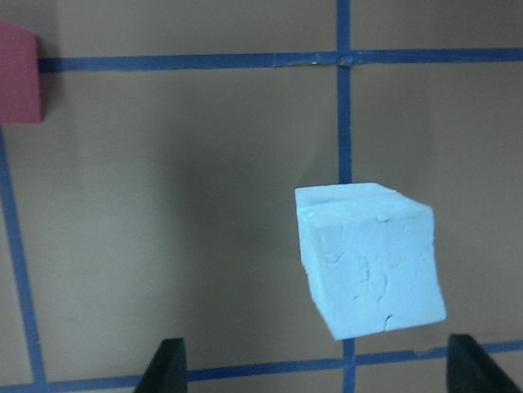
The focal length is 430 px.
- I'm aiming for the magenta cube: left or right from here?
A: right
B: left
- B: left
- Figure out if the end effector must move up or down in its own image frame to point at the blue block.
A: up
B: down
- A: up
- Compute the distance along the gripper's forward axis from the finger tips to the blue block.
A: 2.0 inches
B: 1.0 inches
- A: 2.0 inches
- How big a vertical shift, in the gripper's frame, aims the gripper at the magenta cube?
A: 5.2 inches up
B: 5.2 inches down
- A: 5.2 inches up
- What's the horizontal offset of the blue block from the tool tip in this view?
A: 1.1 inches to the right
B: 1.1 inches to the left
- A: 1.1 inches to the right
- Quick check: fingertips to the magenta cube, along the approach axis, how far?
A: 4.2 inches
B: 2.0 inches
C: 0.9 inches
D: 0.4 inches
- A: 4.2 inches
